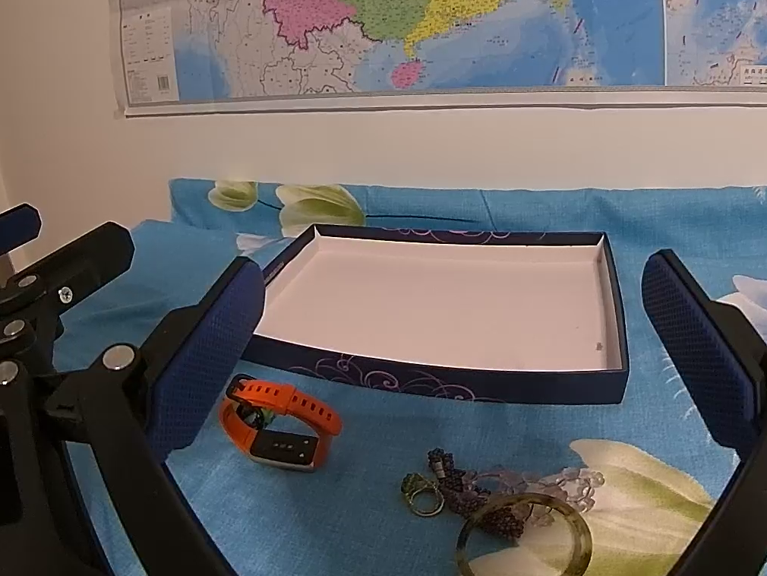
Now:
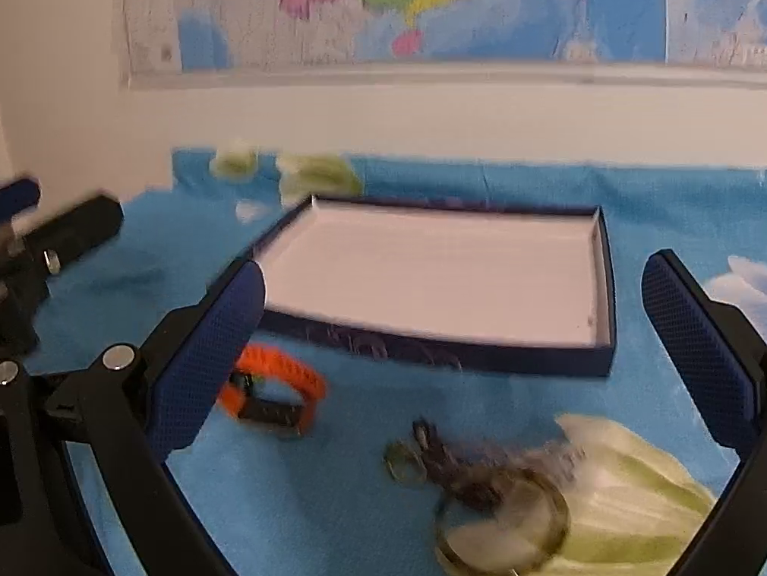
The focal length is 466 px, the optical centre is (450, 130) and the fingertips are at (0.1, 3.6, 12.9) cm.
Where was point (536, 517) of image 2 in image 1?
[559, 542]
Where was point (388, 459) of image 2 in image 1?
[405, 491]
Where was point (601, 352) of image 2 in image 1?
[613, 377]
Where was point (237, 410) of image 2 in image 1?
[248, 445]
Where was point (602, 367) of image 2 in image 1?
[615, 392]
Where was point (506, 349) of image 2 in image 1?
[517, 375]
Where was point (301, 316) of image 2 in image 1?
[309, 347]
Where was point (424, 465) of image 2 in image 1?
[443, 495]
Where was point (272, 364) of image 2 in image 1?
[281, 397]
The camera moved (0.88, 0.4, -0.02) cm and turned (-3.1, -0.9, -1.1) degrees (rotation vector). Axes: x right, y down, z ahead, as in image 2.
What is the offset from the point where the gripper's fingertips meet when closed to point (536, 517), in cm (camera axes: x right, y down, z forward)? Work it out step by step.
Match in image 1: (559, 542)
Lens distortion: too large to triangulate
Depth ≈ 16.1 cm
Right of the camera ≈ 4.1 cm
Down from the camera ≈ 18.3 cm
From the fingertips = (right, down, depth) − fingertips = (4.1, 18.3, 16.1) − (0.1, 3.6, 12.9) = (4.0, 14.7, 3.2) cm
Would the fingertips close on that exact spot? no
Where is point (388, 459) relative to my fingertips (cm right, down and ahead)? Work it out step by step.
Match in image 1: (405, 491)
Lens distortion: large, but it has little effect on this depth
Without the rotation = (405, 491) rotated by (3.1, 0.9, 1.1) degrees = (408, 451)
Parallax in x = 408 − 388 = 20 px
Pixels from centre = 408 − 450 = -42 px
Depth = (focal length × move right − pixels from centre × move ahead) / parallax = (466 × 0.88 − (-42) × (-0.02)) / 20 = (410.08 − 0.84) / 20 = 409.24 / 20 = 20.5 cm
Right of the camera ≈ -3.4 cm
Down from the camera ≈ 17.8 cm
From the fingertips = (right, down, depth) − fingertips = (-3.4, 17.8, 20.5) − (0.1, 3.6, 12.9) = (-3.5, 14.2, 7.6) cm
Would the fingertips close on that exact spot? no
